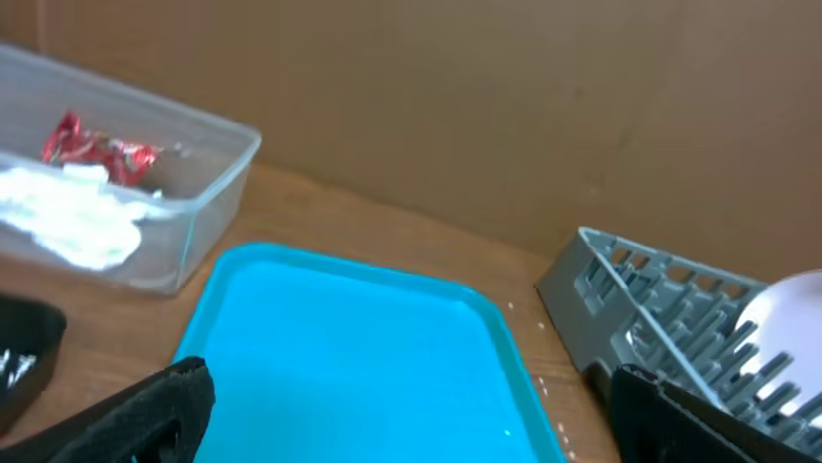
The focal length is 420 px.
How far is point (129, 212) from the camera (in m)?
0.30
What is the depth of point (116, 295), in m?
0.33
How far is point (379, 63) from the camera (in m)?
0.55
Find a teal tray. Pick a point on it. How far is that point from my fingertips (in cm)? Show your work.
Where the fingertips would meet: at (408, 380), depth ≈ 9.5 cm
Teal tray: at (366, 367), depth ≈ 35.3 cm
Ahead = object depth - fingertip depth = 35.3 - 9.5 = 25.8 cm
Right of the fingertips ≈ -3.8 cm
Down from the fingertips ≈ 8.0 cm
Straight-line distance = √(ahead² + right² + down²) = √(25.8² + (-3.8)² + 8.0²) = 27.3 cm
